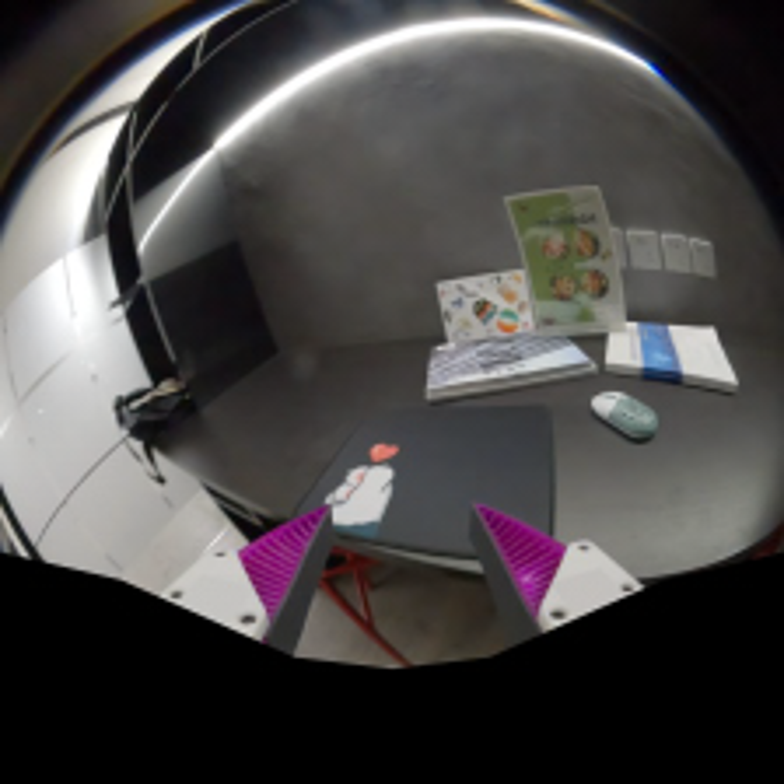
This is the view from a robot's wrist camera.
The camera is 25 cm above the table.
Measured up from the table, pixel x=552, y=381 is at 0 cm.
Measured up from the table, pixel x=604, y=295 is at 10 cm.
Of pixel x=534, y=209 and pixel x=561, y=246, pixel x=534, y=209 is higher.
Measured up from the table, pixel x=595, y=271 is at 15 cm.
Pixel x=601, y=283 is 13 cm above the table.
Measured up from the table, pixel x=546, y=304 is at 8 cm.
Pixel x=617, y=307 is 7 cm above the table.
